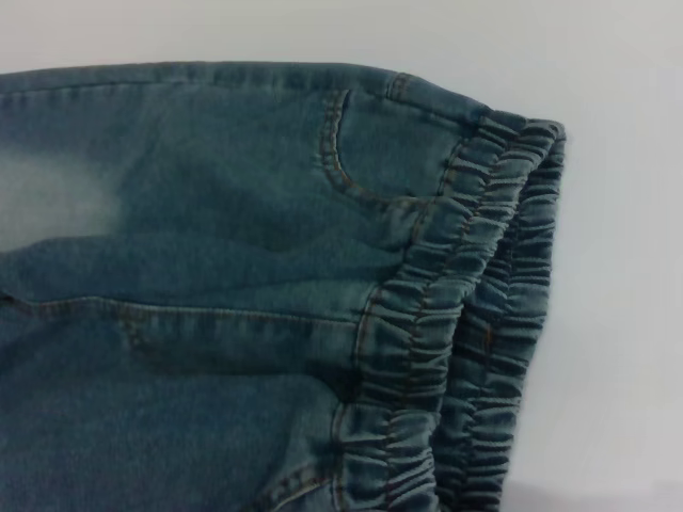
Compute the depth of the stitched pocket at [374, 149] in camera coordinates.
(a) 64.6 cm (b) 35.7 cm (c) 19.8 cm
b

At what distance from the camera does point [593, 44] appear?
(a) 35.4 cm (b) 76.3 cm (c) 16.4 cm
a

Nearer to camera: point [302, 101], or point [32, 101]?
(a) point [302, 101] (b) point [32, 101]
a

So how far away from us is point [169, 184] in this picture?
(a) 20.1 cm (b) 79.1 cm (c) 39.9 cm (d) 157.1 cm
c

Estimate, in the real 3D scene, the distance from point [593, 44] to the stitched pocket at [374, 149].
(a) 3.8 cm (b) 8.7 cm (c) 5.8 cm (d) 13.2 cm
d

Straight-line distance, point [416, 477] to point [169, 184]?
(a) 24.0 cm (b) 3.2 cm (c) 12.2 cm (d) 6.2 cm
a

